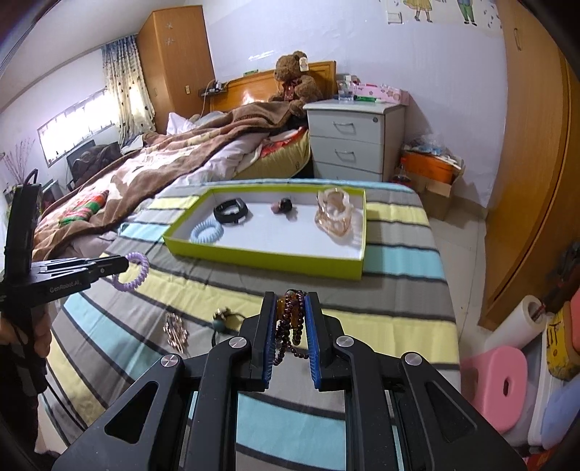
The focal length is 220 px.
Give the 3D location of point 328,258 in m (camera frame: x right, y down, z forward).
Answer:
(0.040, 0.015, 0.222)

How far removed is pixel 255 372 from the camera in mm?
64

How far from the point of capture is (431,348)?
158 millimetres

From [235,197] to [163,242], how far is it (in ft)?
0.504

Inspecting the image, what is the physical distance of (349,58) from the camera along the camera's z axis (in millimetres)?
990

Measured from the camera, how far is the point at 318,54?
3.554 ft

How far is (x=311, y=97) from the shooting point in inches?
41.00

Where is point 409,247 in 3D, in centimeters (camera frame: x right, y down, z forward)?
(15.6, 0.5, 25.9)

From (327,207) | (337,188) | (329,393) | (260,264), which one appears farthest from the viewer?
(337,188)

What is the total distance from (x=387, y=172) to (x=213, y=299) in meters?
1.017

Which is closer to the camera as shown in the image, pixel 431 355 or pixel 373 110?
pixel 431 355

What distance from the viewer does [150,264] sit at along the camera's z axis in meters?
0.302

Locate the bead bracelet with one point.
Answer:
(291, 326)

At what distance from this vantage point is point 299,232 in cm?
30.9

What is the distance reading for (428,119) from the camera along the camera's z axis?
94.0 centimetres

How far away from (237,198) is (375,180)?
0.799 meters

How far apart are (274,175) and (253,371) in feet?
3.306

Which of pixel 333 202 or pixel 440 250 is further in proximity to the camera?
pixel 440 250
